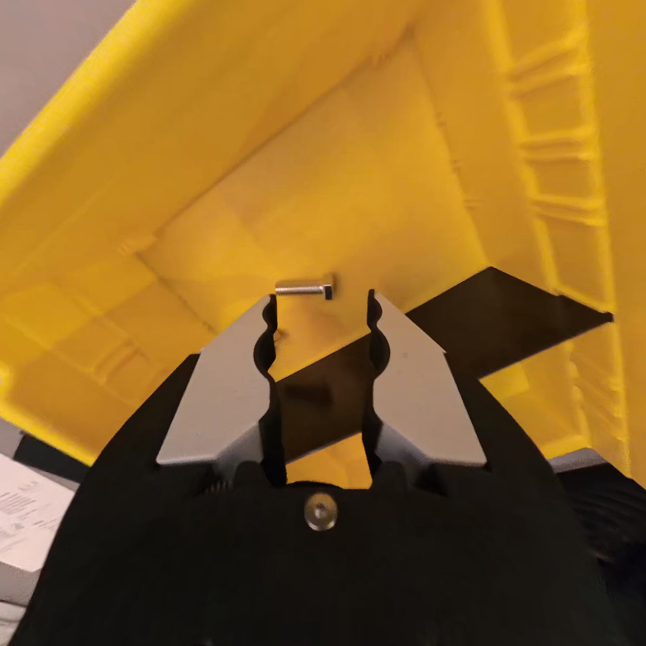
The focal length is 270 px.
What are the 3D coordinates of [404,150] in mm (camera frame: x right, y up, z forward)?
(44, 92, 145)

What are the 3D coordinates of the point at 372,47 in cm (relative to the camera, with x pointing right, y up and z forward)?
(2.1, 11.7, 11.5)

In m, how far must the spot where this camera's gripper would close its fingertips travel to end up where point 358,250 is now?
0.042

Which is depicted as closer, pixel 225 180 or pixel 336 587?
pixel 336 587

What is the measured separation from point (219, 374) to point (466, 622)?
7.4 cm

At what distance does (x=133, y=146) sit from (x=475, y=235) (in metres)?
0.174

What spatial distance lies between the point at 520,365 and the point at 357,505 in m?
0.230

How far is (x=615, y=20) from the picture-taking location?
62 mm

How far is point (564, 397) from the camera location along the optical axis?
185 millimetres

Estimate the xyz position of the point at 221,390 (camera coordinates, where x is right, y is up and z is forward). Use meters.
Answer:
(-0.029, -0.019, 0.078)

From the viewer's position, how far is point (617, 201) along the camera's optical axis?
8.4 centimetres

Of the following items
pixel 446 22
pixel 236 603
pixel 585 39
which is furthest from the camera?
pixel 446 22

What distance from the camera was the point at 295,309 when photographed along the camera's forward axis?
7.46 inches

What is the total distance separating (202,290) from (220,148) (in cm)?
9.3

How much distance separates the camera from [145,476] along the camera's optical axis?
5.8cm

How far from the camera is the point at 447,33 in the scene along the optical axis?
0.105 meters

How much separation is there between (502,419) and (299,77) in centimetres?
13.2

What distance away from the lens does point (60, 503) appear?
0.328 m

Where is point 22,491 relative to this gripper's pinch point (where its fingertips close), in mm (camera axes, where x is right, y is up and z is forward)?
(-346, -209, 160)

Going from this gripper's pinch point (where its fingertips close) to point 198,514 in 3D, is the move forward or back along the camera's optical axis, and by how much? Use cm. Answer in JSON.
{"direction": "back", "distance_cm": 10.3}

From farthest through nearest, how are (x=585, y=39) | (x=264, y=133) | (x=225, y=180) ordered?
(x=225, y=180), (x=264, y=133), (x=585, y=39)

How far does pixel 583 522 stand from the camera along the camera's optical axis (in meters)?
0.329

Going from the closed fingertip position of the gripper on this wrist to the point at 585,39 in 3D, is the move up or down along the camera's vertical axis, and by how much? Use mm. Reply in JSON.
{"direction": "up", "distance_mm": 56}

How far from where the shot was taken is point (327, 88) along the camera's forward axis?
4.98 inches

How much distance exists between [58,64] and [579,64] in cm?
20.6

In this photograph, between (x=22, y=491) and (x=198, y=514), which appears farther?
(x=22, y=491)

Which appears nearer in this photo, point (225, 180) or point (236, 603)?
point (236, 603)
